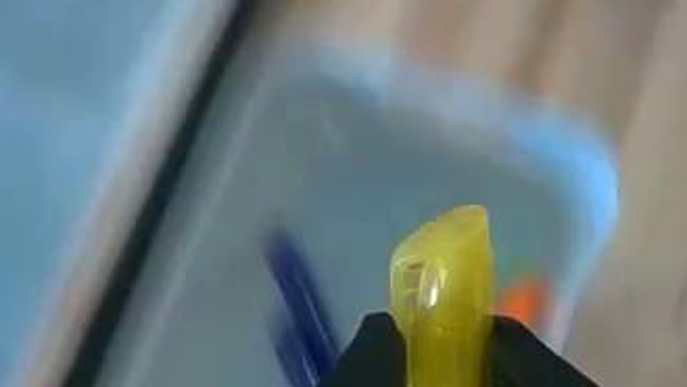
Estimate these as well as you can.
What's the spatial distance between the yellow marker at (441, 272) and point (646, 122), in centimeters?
Approximately 25.2 centimeters
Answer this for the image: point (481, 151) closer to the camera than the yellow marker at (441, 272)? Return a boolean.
False
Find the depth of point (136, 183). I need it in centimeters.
Approximately 32.0 centimeters
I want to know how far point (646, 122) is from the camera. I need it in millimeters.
Approximately 304 millimeters
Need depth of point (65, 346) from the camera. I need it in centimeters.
Approximately 30.9 centimeters
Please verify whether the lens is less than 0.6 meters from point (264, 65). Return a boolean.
True
